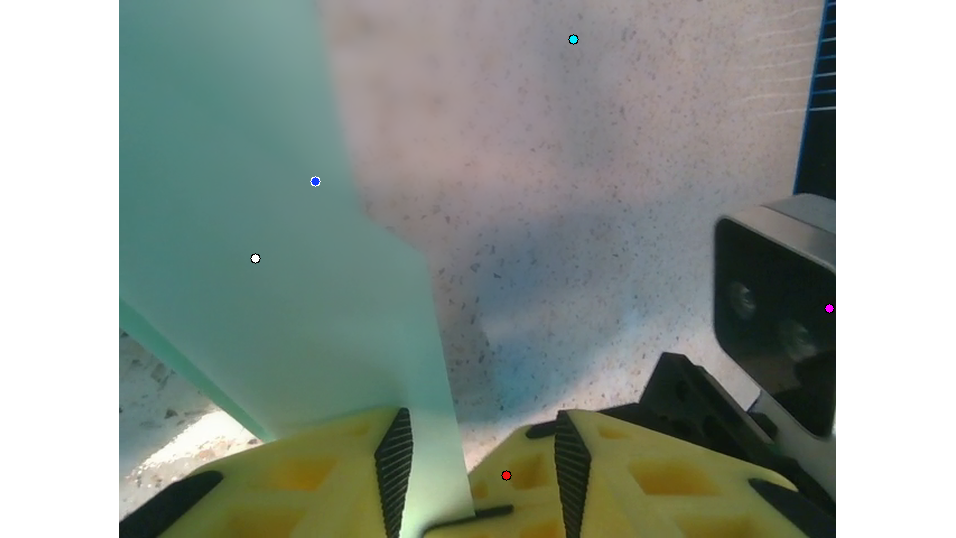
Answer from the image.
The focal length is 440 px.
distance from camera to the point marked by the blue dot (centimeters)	10.6
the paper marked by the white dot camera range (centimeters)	9.5
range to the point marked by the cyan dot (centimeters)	16.8
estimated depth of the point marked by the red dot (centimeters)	11.3
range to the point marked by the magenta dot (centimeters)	8.0
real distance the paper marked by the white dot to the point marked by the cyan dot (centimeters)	14.2
